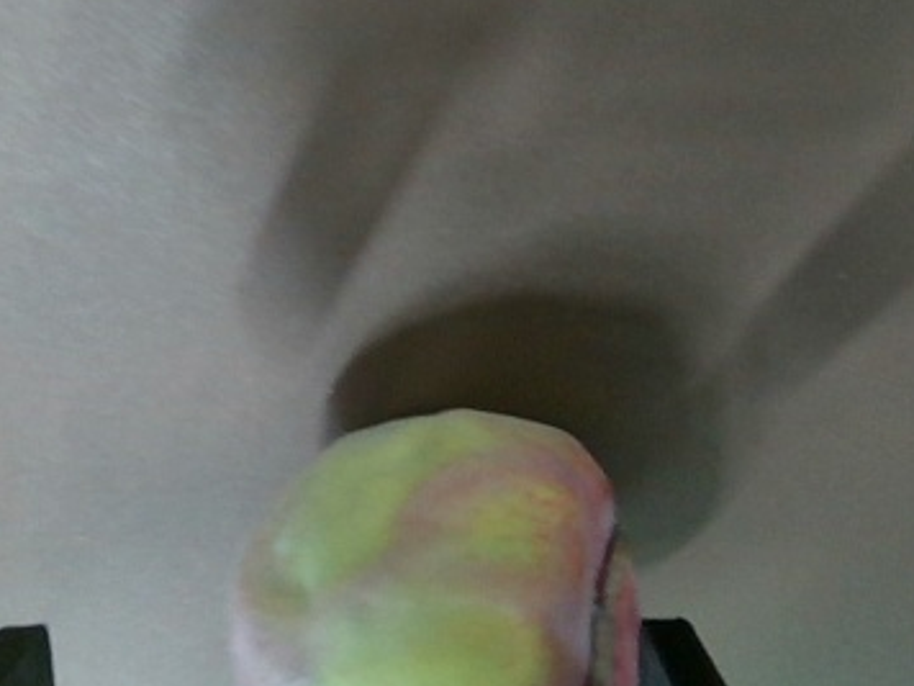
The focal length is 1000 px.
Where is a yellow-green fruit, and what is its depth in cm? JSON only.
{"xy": [435, 602], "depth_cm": 13.0}
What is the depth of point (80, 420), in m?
0.189
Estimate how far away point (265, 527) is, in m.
0.153
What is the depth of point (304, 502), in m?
0.149
